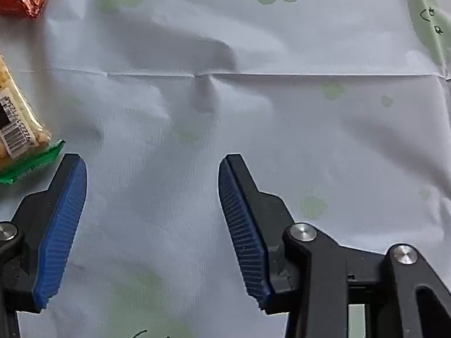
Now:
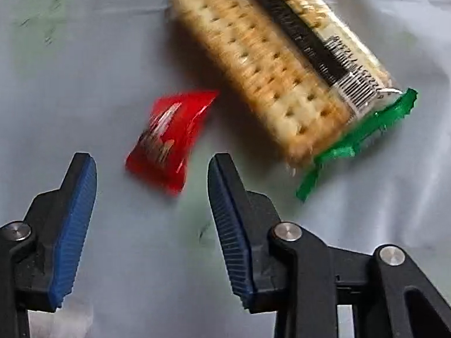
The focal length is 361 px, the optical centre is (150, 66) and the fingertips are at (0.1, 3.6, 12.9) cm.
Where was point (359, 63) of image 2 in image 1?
[19, 117]
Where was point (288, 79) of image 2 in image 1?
out of view
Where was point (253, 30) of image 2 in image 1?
out of view
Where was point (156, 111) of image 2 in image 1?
out of view
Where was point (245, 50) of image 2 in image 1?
out of view
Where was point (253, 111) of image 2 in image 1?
out of view
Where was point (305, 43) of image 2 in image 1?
out of view
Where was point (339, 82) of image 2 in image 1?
[2, 129]
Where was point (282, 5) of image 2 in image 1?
out of view
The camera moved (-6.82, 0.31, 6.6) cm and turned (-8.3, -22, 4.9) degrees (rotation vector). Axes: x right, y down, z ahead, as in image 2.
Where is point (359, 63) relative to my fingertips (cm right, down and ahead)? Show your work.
Same point in image 1: (19, 117)
Lens distortion: too large to triangulate
Estimated depth ≈ 11.1 cm
Right of the camera ≈ 7.3 cm
Down from the camera ≈ -0.1 cm
From the fingertips = (right, down, depth) − fingertips = (7.3, -0.1, 11.1) − (0.1, 3.6, 12.9) = (7.2, -3.7, -1.8) cm
Between the fingers? no
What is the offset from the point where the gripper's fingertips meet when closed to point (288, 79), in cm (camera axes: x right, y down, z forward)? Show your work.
Same point in image 1: out of view, so can't triangulate
Estimated depth ≈ 11.9 cm
Right of the camera ≈ 4.8 cm
Down from the camera ≈ 0.5 cm
From the fingertips = (right, down, depth) − fingertips = (4.8, 0.5, 11.9) − (0.1, 3.6, 12.9) = (4.7, -3.1, -1.0) cm
Between the fingers? no
